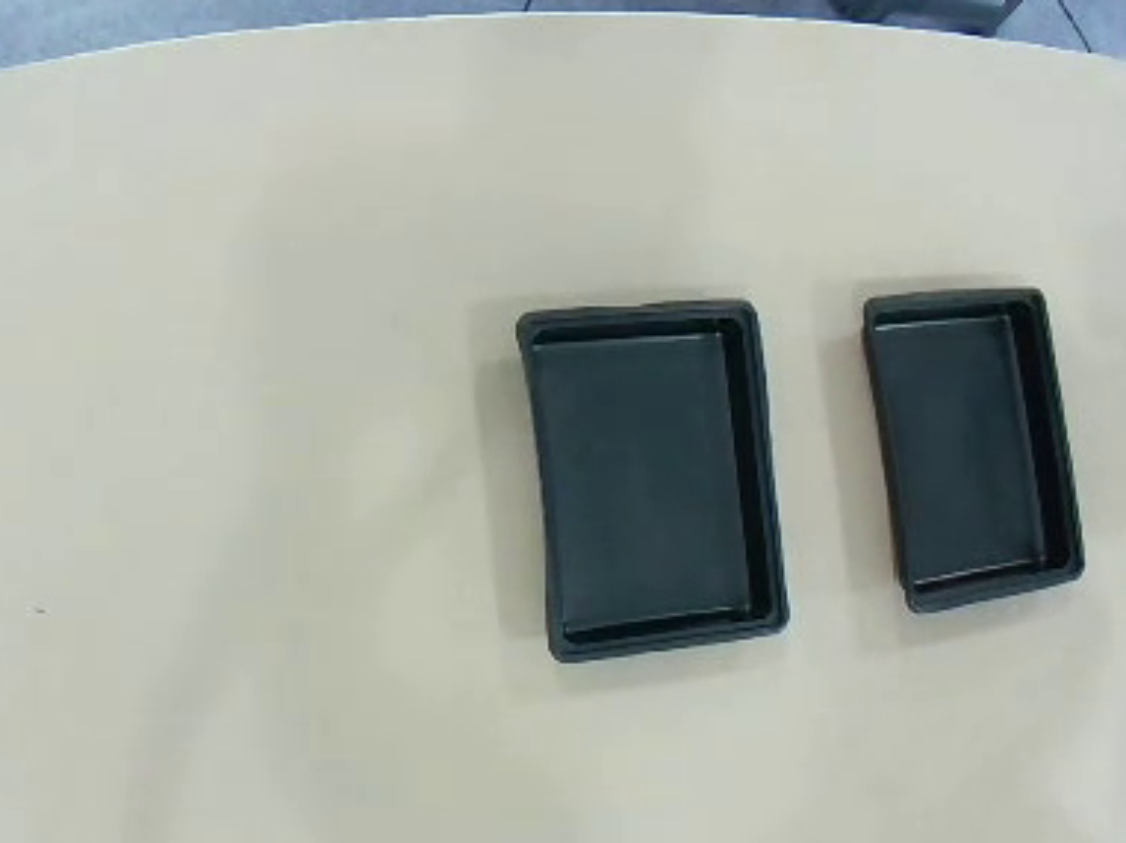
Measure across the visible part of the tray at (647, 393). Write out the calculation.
Physical size ~ 18.9 cm
Edge pixels: (637, 306), (670, 647)
Size in pixels = sqrt((670 - 637)**2 + (647 - 306)**2) = 343 px
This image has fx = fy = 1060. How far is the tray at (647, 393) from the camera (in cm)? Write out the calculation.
Distance = focal length * physical size / size in pixels = 1060 * 18.9 / 343 = 58.4 cm
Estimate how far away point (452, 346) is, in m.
0.58
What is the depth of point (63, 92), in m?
0.54
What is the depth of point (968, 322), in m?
0.63
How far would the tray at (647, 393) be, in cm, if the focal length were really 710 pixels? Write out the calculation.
Distance = focal length * physical size / size in pixels = 710 * 18.9 / 343 = 39.1 cm
